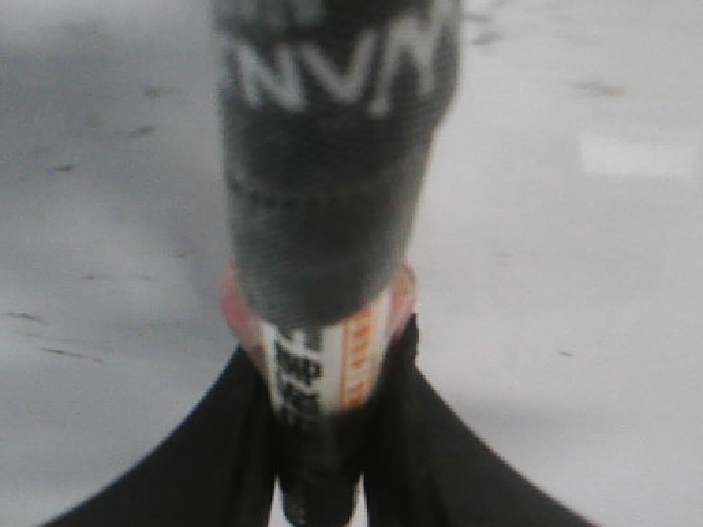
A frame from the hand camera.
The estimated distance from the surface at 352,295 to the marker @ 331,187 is 1.7 centimeters.
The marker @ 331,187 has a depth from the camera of 6.9 centimeters.
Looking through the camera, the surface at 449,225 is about 11.3 centimeters away.
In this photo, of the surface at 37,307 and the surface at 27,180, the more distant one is the surface at 37,307.
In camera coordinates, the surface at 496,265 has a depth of 12.1 centimeters.
